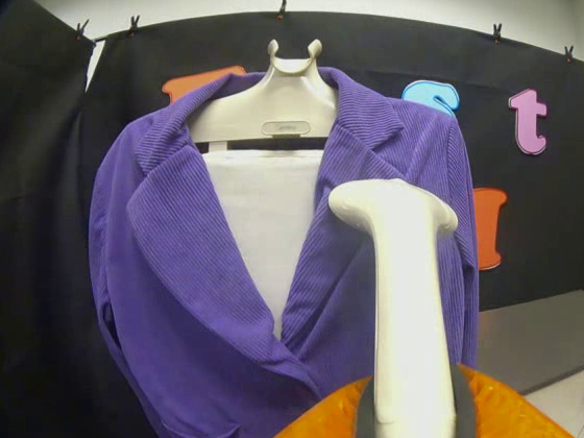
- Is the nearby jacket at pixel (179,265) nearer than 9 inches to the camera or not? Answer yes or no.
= No.
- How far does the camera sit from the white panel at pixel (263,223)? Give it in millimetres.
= 348
